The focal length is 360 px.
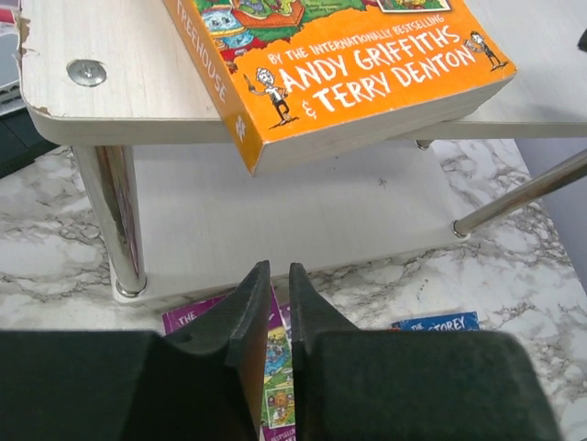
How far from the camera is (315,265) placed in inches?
17.59

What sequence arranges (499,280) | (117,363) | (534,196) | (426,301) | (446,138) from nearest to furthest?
(117,363) → (446,138) → (534,196) → (426,301) → (499,280)

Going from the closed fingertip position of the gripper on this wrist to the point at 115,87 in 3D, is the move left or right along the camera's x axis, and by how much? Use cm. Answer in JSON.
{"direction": "left", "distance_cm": 5.7}

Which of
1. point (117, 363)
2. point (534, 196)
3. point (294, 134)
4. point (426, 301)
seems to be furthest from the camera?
point (426, 301)

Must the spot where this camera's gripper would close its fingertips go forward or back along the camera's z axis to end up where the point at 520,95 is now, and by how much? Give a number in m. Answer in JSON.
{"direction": "forward", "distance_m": 0.067}

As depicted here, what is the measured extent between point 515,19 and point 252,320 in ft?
0.952

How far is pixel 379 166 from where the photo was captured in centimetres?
55.1

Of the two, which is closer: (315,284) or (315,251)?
(315,251)

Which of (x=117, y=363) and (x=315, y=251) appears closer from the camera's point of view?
(x=117, y=363)

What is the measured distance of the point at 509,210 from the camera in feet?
1.544

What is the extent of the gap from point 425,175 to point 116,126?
52.8 centimetres

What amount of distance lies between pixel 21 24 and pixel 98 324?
1.156ft

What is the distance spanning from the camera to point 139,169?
41.8cm

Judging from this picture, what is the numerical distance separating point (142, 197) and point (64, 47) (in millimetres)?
299

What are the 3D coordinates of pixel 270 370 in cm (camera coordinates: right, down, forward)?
(-2.9, 15.9, 39.2)

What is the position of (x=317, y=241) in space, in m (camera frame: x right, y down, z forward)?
(0.027, 0.021, 0.461)

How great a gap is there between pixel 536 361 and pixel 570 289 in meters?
0.193

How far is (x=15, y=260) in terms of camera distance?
1.297 ft

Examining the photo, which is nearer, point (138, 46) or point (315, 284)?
point (138, 46)

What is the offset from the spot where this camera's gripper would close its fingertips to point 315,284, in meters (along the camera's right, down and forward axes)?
(0.034, 0.065, 0.358)

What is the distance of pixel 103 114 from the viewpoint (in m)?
0.120

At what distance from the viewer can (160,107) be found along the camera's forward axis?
0.419 ft

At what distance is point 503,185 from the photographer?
743mm

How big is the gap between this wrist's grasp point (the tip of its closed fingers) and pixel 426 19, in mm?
129

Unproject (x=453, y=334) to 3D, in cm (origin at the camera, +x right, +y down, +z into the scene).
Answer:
(1.5, 1.0, 3.4)

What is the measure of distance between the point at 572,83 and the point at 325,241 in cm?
29.4

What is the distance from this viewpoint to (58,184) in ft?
1.454
